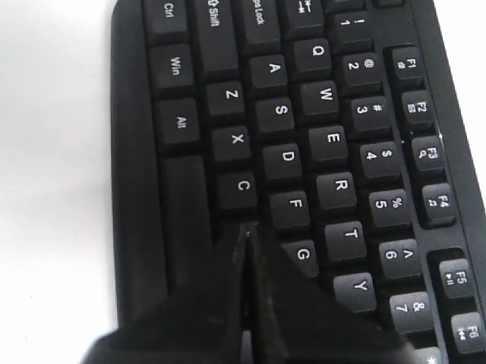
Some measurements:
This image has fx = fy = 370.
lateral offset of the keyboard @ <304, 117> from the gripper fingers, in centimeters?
About 2.4 centimeters right, I think.
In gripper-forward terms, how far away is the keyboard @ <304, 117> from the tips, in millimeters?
The keyboard @ <304, 117>: 46 millimeters.
